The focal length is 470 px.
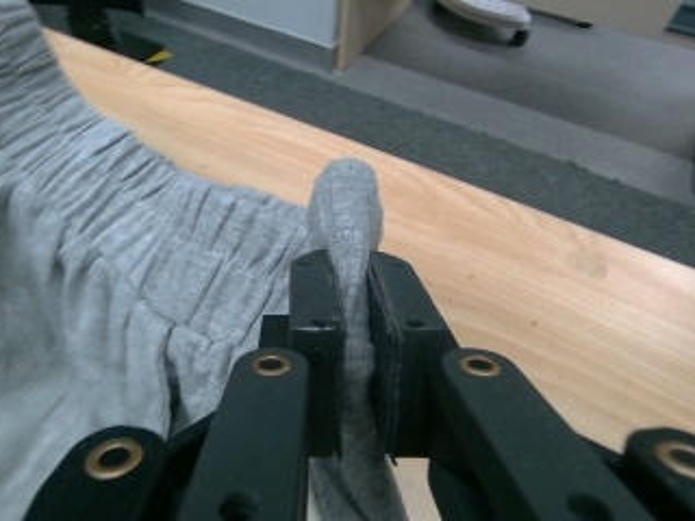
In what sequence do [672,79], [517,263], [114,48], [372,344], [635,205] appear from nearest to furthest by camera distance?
[372,344] → [517,263] → [635,205] → [114,48] → [672,79]

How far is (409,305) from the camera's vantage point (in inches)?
3.37

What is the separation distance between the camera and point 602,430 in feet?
0.804

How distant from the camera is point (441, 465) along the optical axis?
7.4 cm

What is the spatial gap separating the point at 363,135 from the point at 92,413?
122.1 centimetres

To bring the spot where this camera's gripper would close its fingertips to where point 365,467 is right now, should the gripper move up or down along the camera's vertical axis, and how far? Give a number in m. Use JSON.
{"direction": "down", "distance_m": 0.033}

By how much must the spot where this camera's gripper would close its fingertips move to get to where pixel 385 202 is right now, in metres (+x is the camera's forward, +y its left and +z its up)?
(0.217, -0.027, 0.046)

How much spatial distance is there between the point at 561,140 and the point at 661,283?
122.5 centimetres

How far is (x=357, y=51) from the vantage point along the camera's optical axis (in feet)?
5.170

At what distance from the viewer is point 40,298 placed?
197 millimetres

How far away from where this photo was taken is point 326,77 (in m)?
1.512

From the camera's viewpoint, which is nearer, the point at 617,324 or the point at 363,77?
the point at 617,324

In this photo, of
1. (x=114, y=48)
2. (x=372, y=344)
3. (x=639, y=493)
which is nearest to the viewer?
(x=639, y=493)

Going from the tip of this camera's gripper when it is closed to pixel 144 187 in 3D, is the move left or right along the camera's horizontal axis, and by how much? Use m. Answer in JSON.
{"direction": "left", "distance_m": 0.090}

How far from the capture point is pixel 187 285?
18.4 centimetres

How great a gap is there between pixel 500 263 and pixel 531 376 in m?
0.076

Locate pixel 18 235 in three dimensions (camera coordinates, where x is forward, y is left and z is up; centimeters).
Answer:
(19.1, 14.2, 1.1)

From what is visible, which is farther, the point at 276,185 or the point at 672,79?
the point at 672,79

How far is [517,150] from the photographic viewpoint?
1353 mm

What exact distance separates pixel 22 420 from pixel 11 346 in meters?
0.033

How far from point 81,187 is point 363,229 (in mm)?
143

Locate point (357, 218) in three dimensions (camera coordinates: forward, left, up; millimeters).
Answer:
(124, -2, 11)

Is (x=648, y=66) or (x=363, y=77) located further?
(x=648, y=66)

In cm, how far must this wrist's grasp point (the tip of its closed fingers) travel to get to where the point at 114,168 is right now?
14.4

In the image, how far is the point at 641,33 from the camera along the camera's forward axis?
1.143m

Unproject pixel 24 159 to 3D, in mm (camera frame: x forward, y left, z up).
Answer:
(193, 141, 44)

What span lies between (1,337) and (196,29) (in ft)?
5.682
